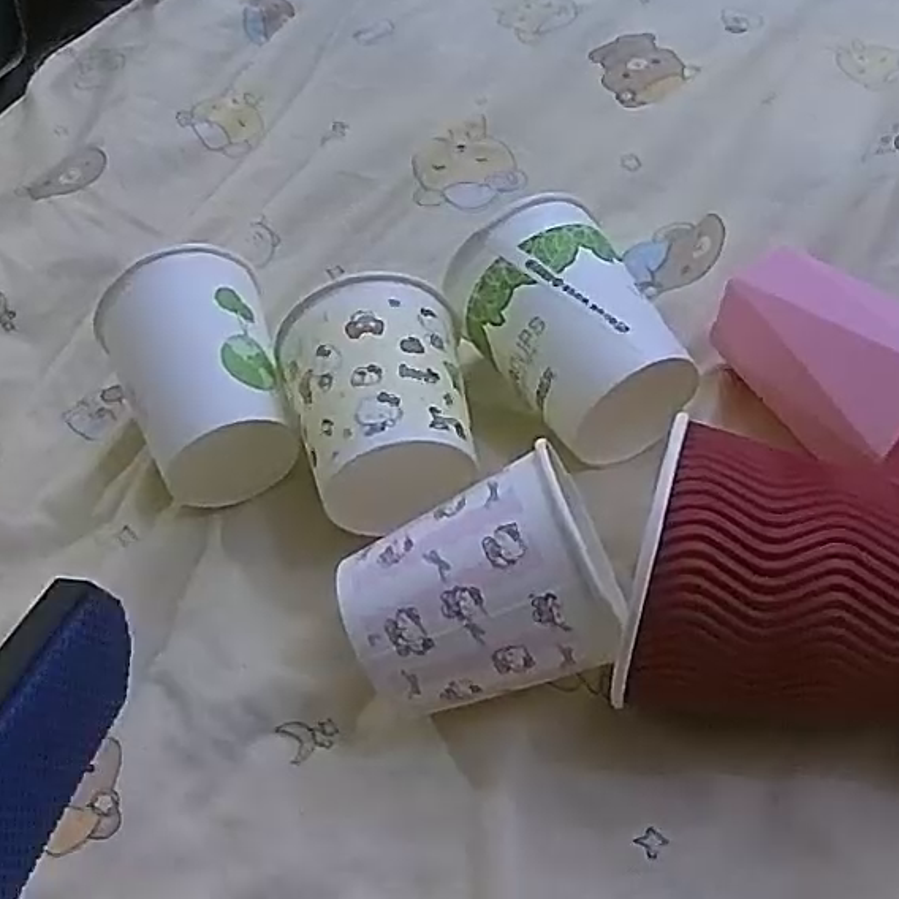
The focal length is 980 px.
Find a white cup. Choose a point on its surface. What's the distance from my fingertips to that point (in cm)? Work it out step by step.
Where the fingertips would meet: pixel (533, 578), depth ≈ 12.9 cm
White cup: pixel (184, 333), depth ≈ 34.4 cm
Forward = object depth - fingertip depth = 34.4 - 12.9 = 21.5 cm
Right of the fingertips ≈ -12.6 cm
Down from the fingertips ≈ -2.8 cm
Total distance = √(forward² + right² + down²) = √(21.5² + (-12.6)² + (-2.8)²) = 25.1 cm
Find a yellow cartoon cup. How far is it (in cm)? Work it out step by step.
Pixel: (369, 347)
Edge pixels: (298, 423), (459, 376)
Apparent size = √((459 - 298)² + (423 - 376)²) = 168 px
Physical size ≈ 5.7 cm
Distance from the camera = focal length × physical size / apparent size = 980 × 5.7 / 168 = 33.2 cm
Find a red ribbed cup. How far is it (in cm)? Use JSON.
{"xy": [790, 583], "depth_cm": 23.3}
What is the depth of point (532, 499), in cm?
26.1
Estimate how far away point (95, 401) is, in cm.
40.7
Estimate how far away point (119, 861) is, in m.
0.24
